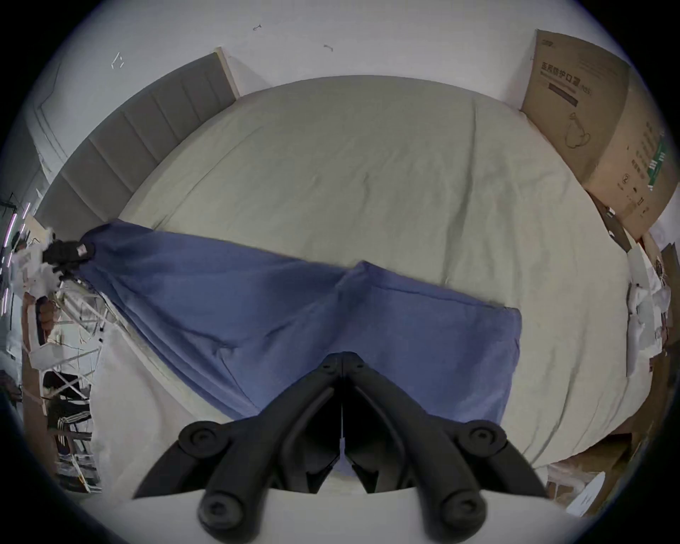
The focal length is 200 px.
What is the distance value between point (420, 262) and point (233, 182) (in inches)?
12.80

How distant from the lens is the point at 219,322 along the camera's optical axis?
189 millimetres

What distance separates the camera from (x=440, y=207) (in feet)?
0.718

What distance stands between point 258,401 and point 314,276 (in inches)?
5.24

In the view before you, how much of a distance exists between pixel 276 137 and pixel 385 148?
238mm

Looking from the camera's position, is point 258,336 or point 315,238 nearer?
point 258,336

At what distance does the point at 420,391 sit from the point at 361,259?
5.34 inches

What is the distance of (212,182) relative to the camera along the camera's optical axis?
31.8 cm

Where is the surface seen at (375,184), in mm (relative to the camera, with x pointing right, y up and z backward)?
(48, 116, -247)

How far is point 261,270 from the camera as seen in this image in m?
0.210

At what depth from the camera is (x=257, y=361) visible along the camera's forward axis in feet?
0.548

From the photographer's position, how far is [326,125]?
35.1 cm

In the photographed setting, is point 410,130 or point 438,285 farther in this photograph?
point 410,130

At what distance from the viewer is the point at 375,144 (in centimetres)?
29.3

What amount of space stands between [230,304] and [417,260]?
0.666ft

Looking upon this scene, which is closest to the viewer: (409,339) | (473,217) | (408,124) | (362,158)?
(409,339)

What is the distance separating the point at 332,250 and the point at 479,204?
203 mm

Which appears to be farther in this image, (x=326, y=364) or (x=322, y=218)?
(x=322, y=218)

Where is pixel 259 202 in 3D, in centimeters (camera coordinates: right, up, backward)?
(-11.6, 10.1, -26.3)

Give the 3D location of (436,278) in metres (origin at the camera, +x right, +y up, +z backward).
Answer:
(0.094, -0.006, -0.182)

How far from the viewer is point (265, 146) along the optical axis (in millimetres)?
345

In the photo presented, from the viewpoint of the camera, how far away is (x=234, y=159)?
1.125 feet

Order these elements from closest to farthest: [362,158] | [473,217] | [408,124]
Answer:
[473,217]
[362,158]
[408,124]
